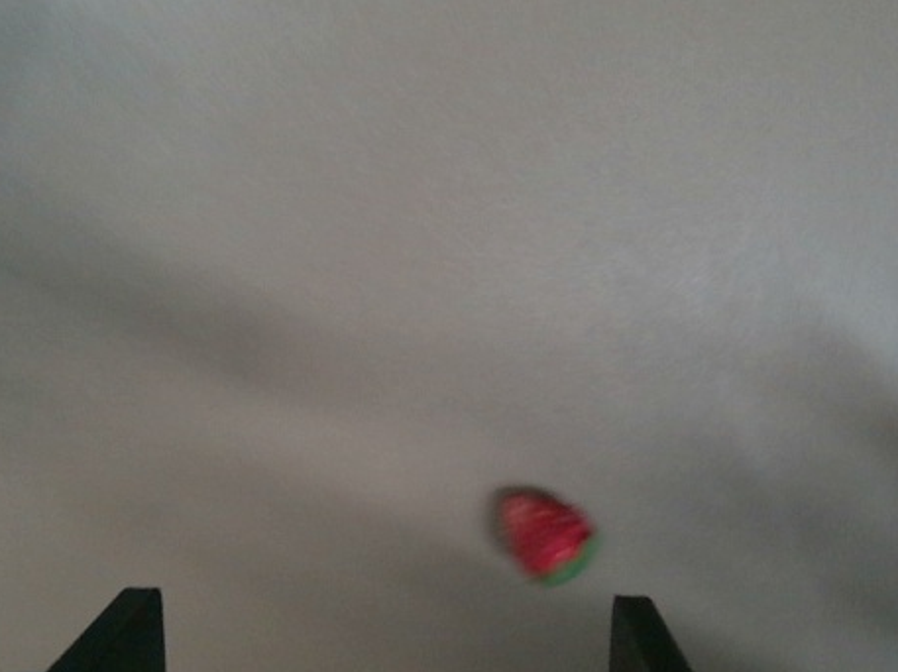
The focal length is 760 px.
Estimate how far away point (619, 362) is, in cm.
28.7
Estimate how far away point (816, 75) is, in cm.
27.2
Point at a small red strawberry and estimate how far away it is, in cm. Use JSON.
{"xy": [551, 537], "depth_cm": 29.2}
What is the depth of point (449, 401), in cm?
28.4
